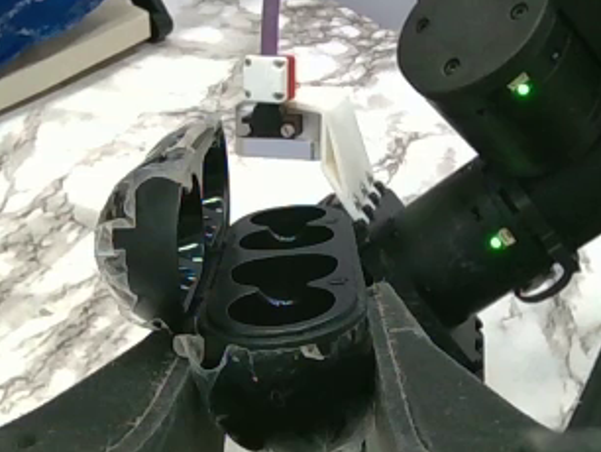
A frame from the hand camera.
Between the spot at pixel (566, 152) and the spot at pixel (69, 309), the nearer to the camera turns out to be the spot at pixel (566, 152).
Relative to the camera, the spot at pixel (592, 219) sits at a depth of 12 in.
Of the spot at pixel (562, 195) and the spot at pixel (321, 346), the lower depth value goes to the spot at pixel (321, 346).
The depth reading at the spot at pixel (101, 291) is 18 in.
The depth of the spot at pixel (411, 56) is 10 in.
